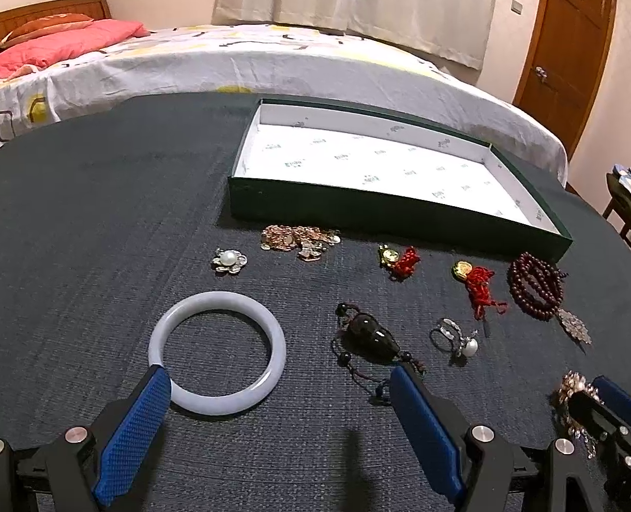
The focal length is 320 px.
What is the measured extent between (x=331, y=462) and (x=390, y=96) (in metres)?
0.645

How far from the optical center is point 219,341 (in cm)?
15.5

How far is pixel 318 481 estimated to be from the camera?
11.2 centimetres

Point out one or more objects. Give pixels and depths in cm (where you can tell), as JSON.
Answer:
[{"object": "pearl ring", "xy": [456, 340]}, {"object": "pearl flower pin", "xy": [230, 261], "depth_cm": 19.1}, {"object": "pale jade bangle", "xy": [217, 353]}, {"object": "black pendant", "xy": [366, 340], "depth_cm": 16.2}]

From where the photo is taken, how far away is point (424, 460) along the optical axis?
7.1 cm

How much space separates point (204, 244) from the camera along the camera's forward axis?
0.673ft

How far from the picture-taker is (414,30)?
4.898ft

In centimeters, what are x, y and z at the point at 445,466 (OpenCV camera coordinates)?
(3.3, 4.9, 6.0)

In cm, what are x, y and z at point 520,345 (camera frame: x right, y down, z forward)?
(14.5, 5.8, 18.4)

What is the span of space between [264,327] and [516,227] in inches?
8.74

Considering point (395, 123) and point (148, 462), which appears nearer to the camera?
point (148, 462)

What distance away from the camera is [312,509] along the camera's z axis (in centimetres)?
10.2

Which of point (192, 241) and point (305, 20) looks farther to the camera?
point (305, 20)

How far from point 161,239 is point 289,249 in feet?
0.293

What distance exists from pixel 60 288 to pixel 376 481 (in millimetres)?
214

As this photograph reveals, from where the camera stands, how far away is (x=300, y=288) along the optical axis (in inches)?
7.47

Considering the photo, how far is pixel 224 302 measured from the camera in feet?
0.547

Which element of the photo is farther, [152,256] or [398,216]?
[398,216]
